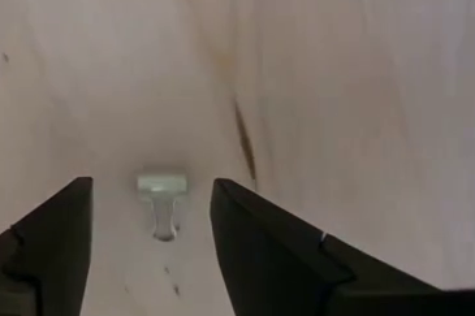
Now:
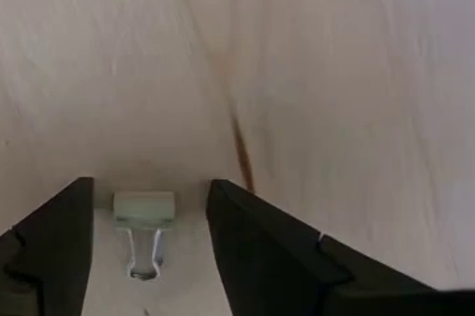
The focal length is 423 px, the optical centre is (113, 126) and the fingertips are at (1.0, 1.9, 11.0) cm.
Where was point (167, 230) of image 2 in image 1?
[183, 200]
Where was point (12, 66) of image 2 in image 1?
[56, 71]
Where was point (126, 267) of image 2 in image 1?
[149, 230]
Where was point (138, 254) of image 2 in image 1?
[159, 219]
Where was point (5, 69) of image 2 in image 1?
[50, 73]
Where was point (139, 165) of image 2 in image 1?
[157, 150]
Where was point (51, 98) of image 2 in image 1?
[86, 96]
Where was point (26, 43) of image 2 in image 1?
[66, 52]
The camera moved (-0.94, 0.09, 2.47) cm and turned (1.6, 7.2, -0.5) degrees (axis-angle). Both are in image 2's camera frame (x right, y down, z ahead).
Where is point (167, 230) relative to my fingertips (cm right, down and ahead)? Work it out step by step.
Same point in image 1: (183, 200)
Lens distortion: small
Corrected for the turn = (183, 200) rotated by (-1.6, -7.2, 0.5) degrees = (129, 212)
Shift in x = 129 - 167 = -38 px
Pixels from centre = 129 - 113 = 16 px
Depth = (focal length * move right - pixels from centre * move ahead) / shift = (423 * (-0.94) - 16 * 2.47) / (-38) = (-397.62 - 39.52) / (-38) = -437.14 / (-38) = 11.5 cm
Right of the camera = (x - centre x) * depth / focal length = (167 - 113) * 11.5 / 423 = 1.5 cm
Down from the camera = (y - centre y) * depth / focal length = (230 - 126) * 11.5 / 423 = 2.8 cm
Offset = (right, down, depth) - fingertips = (1.5, 2.8, 11.5) - (1.0, 1.9, 11.0) = (0.5, 0.9, 0.5) cm
Between the fingers? maybe
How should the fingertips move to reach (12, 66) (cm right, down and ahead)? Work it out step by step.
Same point in image 1: (56, 71)
Lens distortion: small
Corrected for the turn = (56, 71) rotated by (-1.6, -7.2, 0.5) degrees = (1, 81)
Shift in y = 81 - 66 = 15 px
Pixels from centre = 81 - 126 = -45 px
Depth = (focal length * move down - pixels from centre * move ahead) / shift = (423 * 0.09 - (-45) * 2.47) / 15 = (38.07 - (-111.15)) / 15 = 149.22 / 15 = 9.9 cm
Right of the camera = (x - centre x) * depth / focal length = (12 - 113) * 9.9 / 423 = -2.4 cm
Down from the camera = (y - centre y) * depth / focal length = (66 - 126) * 9.9 / 423 = -1.4 cm
Offset = (right, down, depth) - fingertips = (-2.4, -1.4, 9.9) - (1.0, 1.9, 11.0) = (-3.4, -3.3, -1.1) cm
Between the fingers? no
